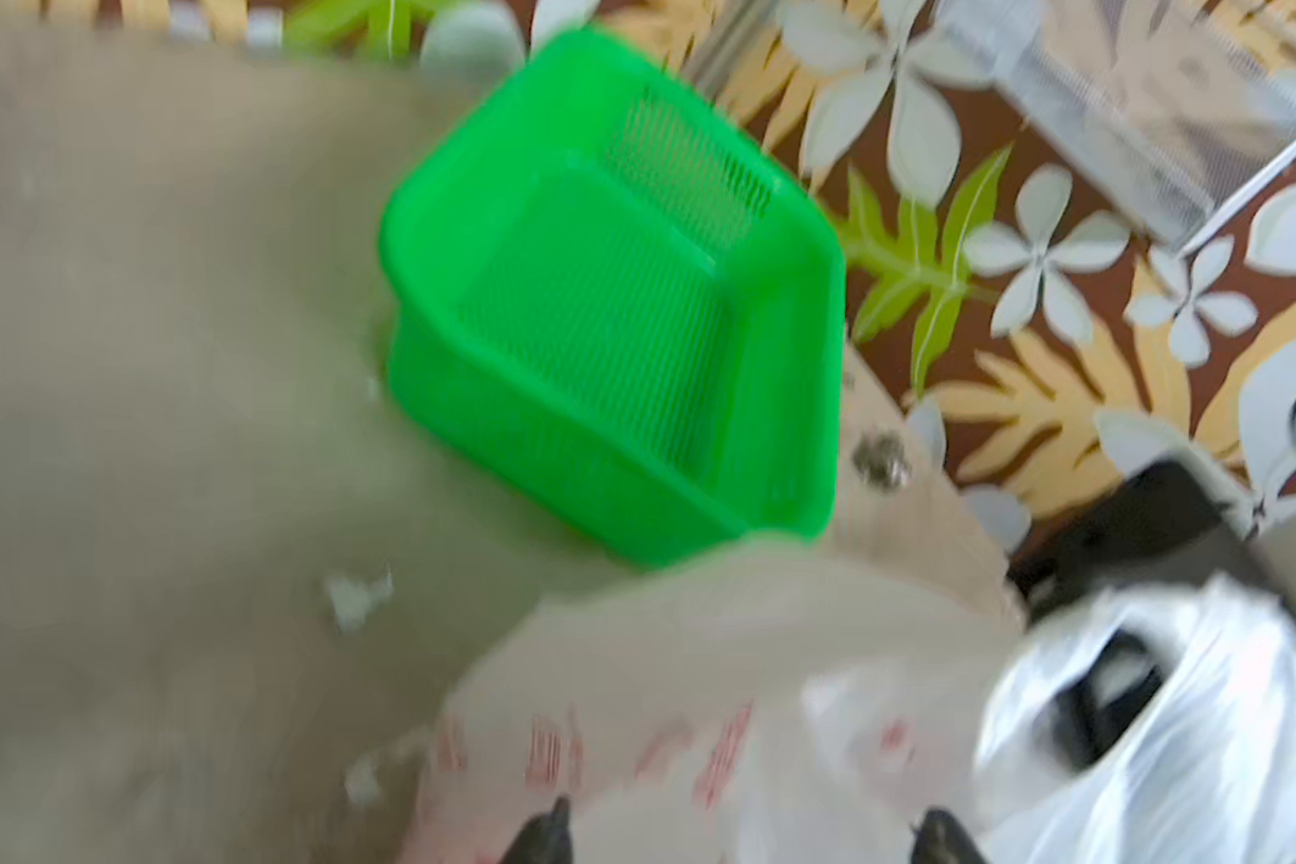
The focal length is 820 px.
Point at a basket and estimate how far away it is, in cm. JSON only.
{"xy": [617, 276], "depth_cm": 60.9}
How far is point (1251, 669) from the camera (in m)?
0.165
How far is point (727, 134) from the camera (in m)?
0.655
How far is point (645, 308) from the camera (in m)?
0.607
